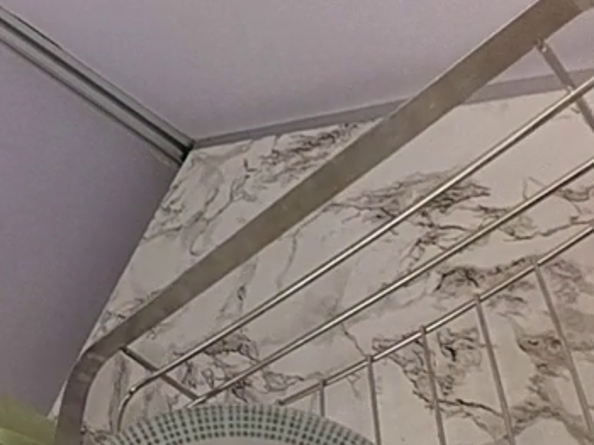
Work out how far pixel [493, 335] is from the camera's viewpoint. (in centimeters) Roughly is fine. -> 26
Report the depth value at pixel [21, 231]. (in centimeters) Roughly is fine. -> 63
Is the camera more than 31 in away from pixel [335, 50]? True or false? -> False.
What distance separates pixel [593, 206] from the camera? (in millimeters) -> 249
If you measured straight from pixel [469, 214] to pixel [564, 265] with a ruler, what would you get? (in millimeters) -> 70
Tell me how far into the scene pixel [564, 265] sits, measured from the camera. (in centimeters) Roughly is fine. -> 25
